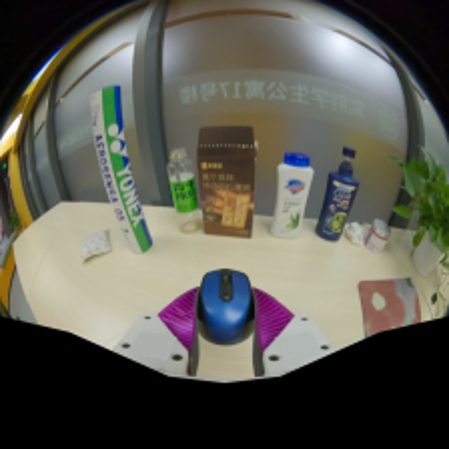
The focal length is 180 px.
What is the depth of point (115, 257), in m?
0.382
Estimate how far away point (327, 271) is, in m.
0.321
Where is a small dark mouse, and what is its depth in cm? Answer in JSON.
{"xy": [225, 313], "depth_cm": 11.1}
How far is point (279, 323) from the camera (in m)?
0.093
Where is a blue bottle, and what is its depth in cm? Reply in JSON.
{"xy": [341, 187], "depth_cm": 31.4}
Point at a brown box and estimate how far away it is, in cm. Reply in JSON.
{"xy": [227, 155], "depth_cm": 31.9}
